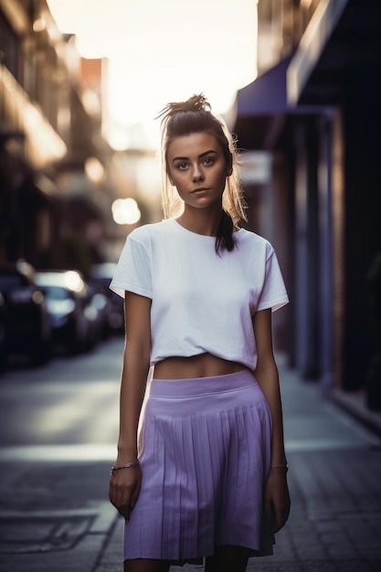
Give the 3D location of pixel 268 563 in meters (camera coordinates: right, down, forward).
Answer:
(0.39, 1.39, 5.37)

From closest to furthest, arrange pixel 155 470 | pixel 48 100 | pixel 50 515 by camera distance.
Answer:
pixel 155 470
pixel 50 515
pixel 48 100

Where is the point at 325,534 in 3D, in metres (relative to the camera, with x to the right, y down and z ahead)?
(0.74, 1.37, 5.89)

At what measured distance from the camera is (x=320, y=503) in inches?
265

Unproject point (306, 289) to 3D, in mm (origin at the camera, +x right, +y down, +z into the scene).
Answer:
(1771, 49, 16391)

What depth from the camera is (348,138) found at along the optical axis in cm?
1265

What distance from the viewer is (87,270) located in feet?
153

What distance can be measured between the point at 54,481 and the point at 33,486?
0.24 m

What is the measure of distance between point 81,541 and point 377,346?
18.2ft

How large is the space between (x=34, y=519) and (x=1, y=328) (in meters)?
10.6

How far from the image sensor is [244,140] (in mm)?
18781

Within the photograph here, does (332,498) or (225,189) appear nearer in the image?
(225,189)

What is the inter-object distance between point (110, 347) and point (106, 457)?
61.9 ft

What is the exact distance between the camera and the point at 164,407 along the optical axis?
10.2 feet

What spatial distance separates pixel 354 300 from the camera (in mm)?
12594

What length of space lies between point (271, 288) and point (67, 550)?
9.69ft

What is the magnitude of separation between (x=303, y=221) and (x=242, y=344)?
1368cm

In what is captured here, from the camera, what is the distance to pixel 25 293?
19.0 metres

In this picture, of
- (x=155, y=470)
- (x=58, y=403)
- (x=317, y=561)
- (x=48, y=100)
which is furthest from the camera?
(x=48, y=100)

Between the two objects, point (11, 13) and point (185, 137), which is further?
point (11, 13)

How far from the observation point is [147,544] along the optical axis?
302 centimetres

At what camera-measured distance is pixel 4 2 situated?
35094 millimetres

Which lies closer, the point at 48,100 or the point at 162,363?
the point at 162,363
